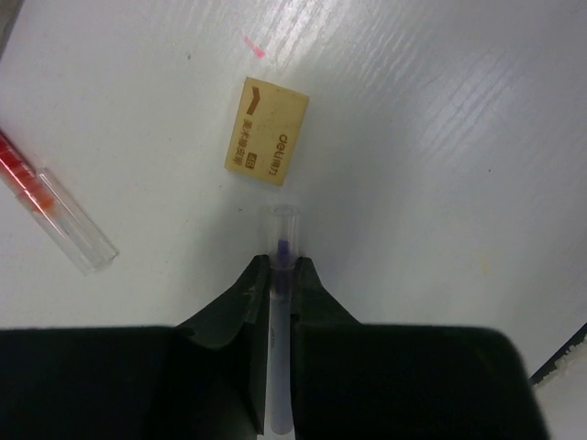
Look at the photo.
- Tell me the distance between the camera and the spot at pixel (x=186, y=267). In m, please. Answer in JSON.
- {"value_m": 0.153}
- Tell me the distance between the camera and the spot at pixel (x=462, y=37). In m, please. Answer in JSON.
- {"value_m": 0.120}
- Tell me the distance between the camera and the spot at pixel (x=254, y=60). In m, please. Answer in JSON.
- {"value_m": 0.124}
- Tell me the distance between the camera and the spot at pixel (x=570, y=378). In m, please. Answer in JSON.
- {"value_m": 0.170}
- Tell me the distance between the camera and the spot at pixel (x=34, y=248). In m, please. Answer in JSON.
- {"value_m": 0.151}
